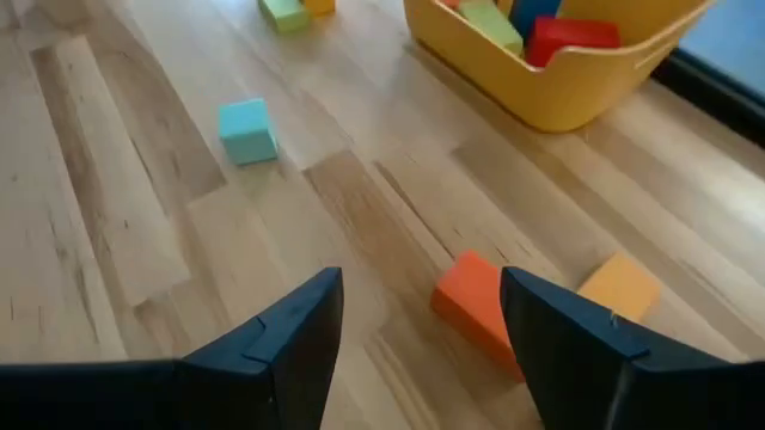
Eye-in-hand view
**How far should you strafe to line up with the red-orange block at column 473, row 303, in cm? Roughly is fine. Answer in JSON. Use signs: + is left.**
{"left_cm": -3}

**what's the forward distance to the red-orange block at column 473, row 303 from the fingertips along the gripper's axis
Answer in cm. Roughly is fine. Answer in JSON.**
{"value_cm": 6}

